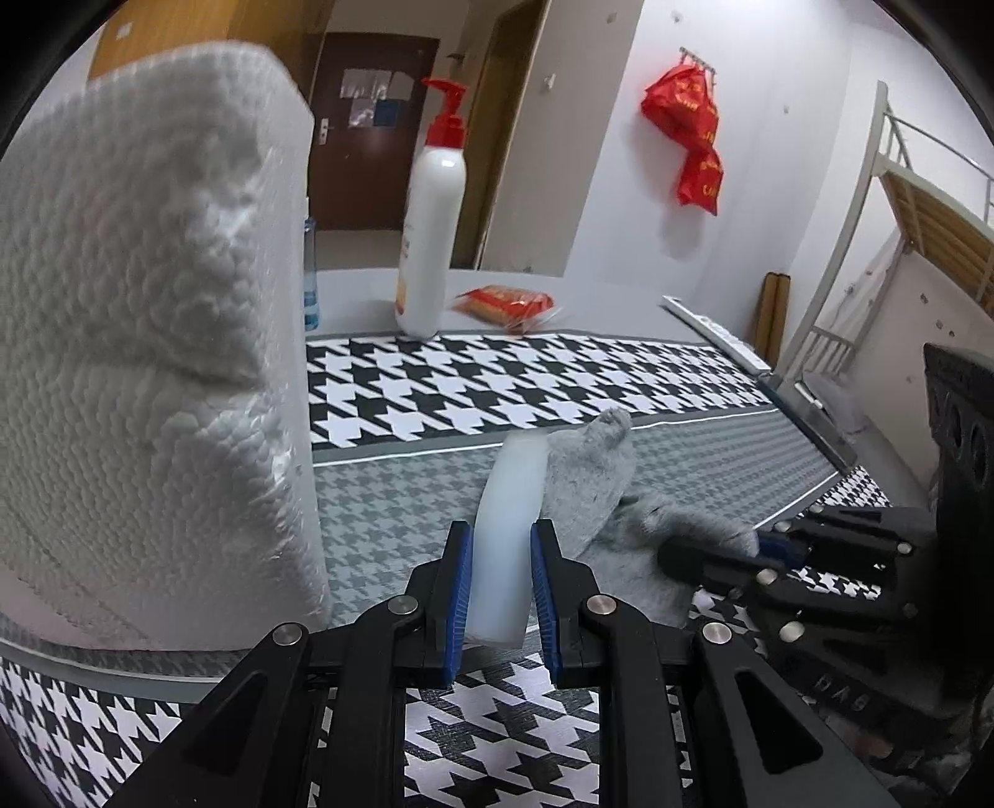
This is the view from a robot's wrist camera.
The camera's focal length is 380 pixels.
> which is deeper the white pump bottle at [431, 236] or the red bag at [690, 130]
the red bag
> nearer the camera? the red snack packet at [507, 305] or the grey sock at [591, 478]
the grey sock
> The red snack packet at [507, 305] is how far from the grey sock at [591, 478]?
19.0 cm
